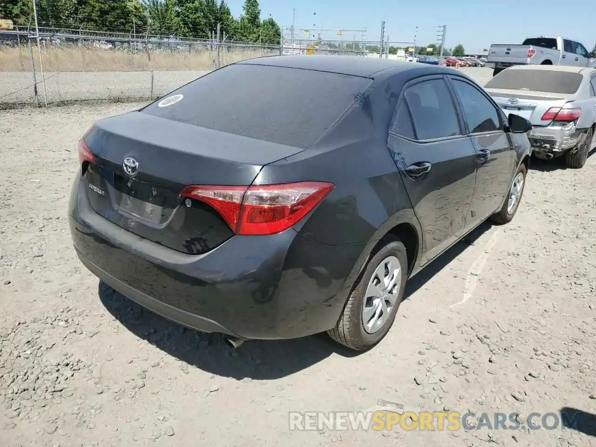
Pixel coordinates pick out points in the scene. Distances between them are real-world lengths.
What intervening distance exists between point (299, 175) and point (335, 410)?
1.29 metres

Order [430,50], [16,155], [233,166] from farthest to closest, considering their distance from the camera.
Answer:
[430,50], [16,155], [233,166]

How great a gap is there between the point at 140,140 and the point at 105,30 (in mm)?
43076

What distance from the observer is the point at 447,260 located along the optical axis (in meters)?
4.52

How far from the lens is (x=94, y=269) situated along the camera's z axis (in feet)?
9.17

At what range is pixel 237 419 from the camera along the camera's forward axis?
8.16 ft

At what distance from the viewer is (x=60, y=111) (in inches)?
426

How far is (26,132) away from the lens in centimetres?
852

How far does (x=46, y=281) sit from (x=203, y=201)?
2.04m

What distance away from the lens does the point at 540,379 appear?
115 inches

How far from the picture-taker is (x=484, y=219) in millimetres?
4480

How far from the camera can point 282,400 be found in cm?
264

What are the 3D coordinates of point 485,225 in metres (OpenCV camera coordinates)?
(2.12, 0.02, 5.44)

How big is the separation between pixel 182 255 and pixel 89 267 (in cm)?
85

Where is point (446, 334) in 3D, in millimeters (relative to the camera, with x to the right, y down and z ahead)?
(1028, 770, 3334)

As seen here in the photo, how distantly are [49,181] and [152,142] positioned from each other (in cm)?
397

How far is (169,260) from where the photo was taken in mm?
2350

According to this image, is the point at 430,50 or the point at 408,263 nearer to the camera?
the point at 408,263

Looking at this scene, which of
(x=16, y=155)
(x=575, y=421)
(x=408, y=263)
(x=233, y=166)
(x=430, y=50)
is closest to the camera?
(x=233, y=166)

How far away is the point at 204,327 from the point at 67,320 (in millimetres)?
1341

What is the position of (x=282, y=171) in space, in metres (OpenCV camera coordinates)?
(-0.07, -0.24, 2.24)

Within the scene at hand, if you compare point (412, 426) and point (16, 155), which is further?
point (16, 155)

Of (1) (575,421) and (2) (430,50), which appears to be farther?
(2) (430,50)
